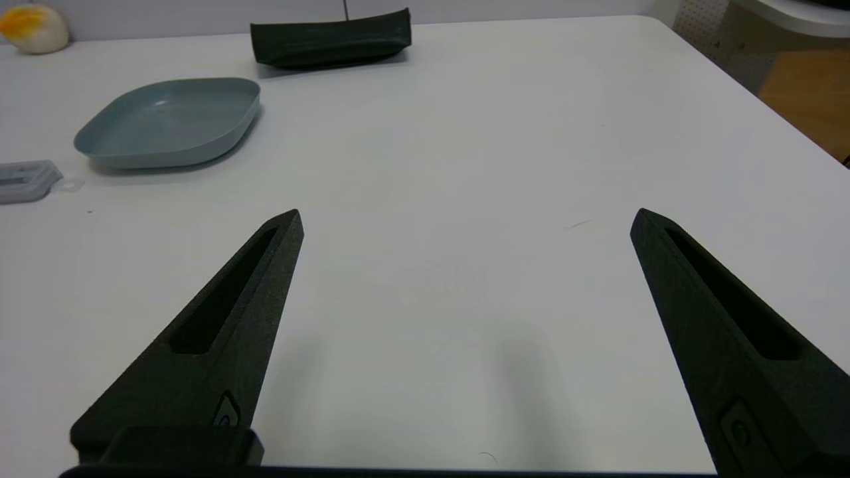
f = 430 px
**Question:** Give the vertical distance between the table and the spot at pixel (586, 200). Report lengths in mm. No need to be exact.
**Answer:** 0 mm

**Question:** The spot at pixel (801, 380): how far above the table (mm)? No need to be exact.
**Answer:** 119 mm

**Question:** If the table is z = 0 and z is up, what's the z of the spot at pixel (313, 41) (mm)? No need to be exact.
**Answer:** 28 mm

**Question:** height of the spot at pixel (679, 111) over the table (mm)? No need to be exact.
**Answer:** 0 mm

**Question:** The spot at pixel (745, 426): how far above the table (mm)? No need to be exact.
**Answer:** 110 mm

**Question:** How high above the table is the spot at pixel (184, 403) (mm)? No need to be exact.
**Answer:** 124 mm

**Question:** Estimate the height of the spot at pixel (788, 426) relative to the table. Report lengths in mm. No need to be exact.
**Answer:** 119 mm

